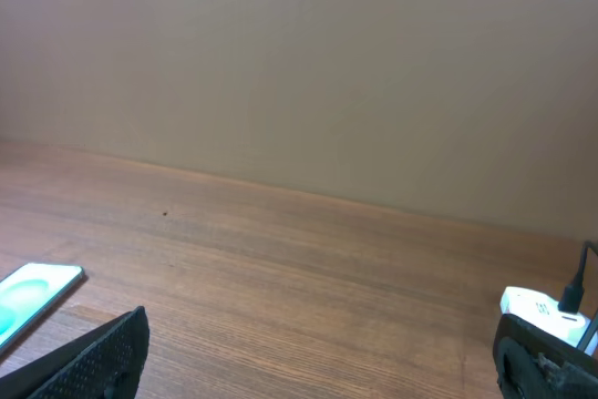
<question>What forward advance puts the fingertips level with the phone?</question>
<answer>0.192m</answer>
<question>sideways offset the phone vs gripper</question>
<answer>0.297m left</answer>
